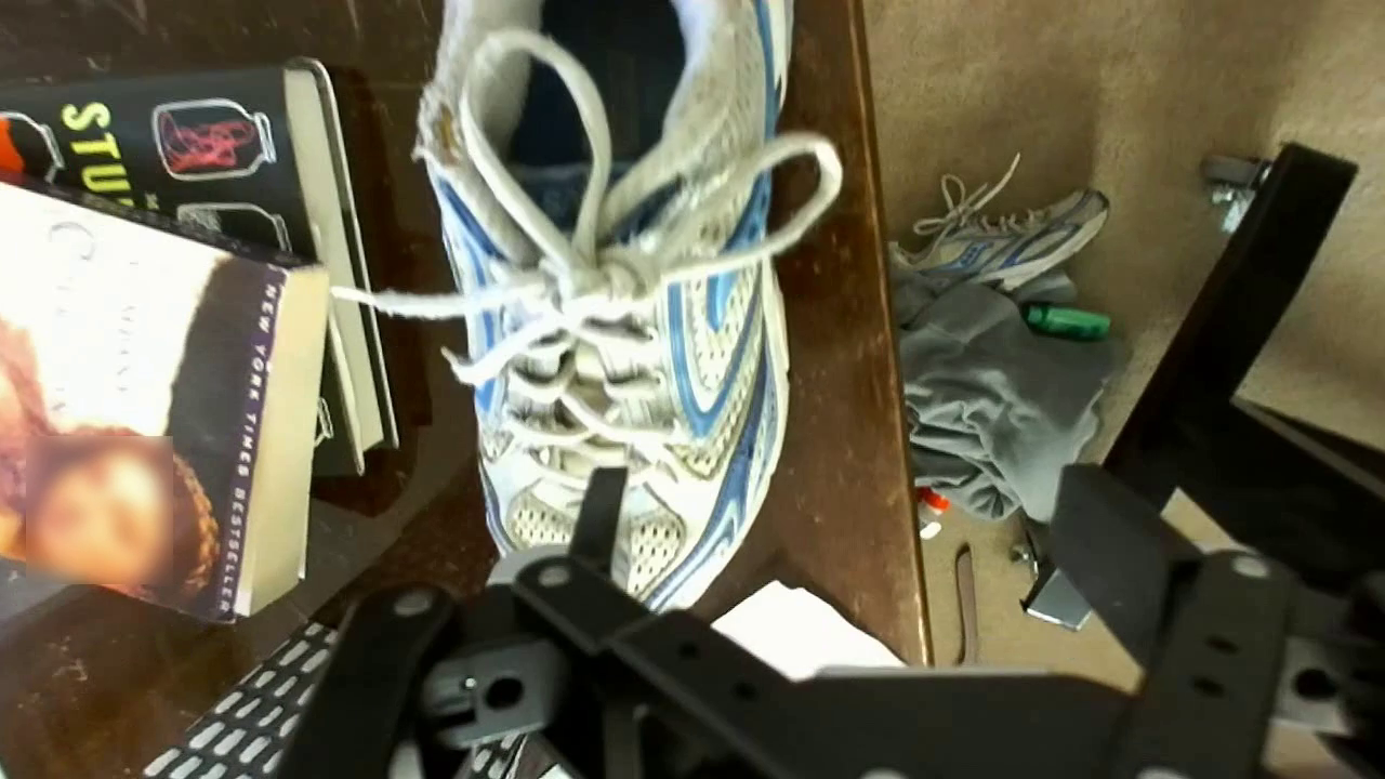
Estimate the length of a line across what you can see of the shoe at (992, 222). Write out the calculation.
Actual size ≈ 16.6 cm
Opposite edges: (941, 183), (1050, 267)
Size in pixels = sqrt((1050 - 941)^2 + (267 - 183)^2) = 138 px
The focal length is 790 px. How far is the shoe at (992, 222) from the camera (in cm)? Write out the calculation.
Depth = focal length * actual size / size in pixels = 790 * 16.6 / 138 = 95.0 cm
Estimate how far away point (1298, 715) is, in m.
0.113
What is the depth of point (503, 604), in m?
0.115
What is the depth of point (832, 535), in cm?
30.2
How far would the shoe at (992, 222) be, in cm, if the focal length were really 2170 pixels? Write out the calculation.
Depth = focal length * actual size / size in pixels = 2170 * 16.6 / 138 = 261.0 cm
